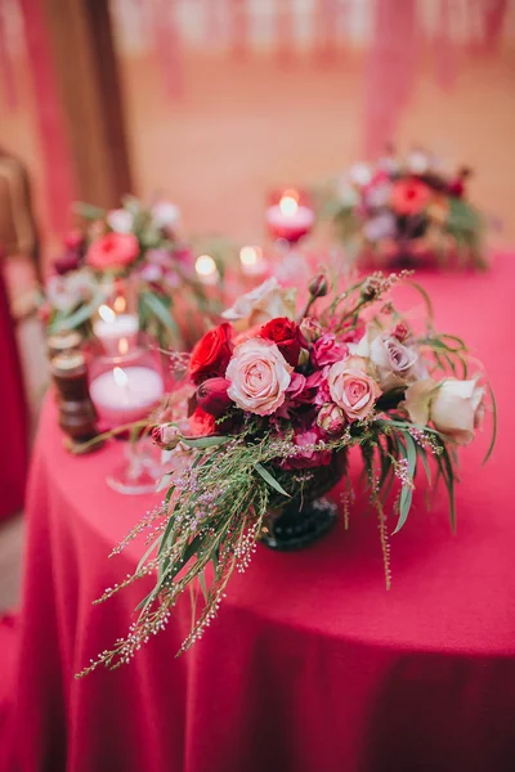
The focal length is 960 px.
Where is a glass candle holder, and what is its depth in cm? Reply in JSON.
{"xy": [126, 409], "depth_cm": 86.1}
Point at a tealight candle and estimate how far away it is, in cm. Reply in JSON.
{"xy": [125, 394], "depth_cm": 86.1}
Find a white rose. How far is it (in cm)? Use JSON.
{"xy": [447, 407], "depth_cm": 70.0}
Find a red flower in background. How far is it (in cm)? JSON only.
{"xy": [211, 354], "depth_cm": 68.2}
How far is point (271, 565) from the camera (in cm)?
74.7
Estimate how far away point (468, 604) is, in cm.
71.1
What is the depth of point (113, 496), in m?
0.832
